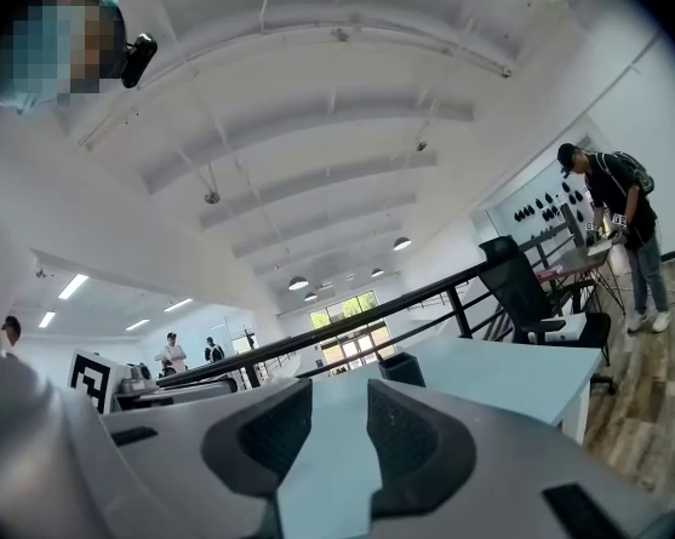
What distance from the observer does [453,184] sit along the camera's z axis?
416.5 centimetres

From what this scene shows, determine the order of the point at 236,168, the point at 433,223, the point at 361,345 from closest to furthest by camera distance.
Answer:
the point at 236,168 → the point at 433,223 → the point at 361,345

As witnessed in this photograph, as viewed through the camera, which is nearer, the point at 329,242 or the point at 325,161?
the point at 325,161

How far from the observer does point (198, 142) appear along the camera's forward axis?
75.40 inches

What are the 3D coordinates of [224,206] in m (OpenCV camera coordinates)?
(-2.151, -1.245, 3.124)

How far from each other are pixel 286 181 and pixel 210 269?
2642 mm

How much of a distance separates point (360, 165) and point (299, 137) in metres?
1.627

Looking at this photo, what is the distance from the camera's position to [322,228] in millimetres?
5265

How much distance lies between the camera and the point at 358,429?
14.79 inches

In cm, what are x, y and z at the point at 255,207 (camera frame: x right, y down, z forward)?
(-172.5, -132.4, 359.5)

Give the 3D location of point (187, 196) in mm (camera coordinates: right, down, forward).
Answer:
(-2634, -1338, 2604)

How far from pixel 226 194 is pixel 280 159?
1.234 m

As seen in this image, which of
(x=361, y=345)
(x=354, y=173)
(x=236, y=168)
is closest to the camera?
(x=236, y=168)

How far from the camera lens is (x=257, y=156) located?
2.685 metres

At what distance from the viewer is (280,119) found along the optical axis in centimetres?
220.9

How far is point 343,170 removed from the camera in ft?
12.482

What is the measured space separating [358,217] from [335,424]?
532.3 cm

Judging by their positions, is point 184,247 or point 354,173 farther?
point 354,173

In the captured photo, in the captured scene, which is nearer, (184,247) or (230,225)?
(184,247)

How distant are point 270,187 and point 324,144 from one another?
134.7cm

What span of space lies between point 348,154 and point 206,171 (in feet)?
8.469

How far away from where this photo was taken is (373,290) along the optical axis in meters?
7.736

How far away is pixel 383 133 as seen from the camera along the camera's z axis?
3.089m
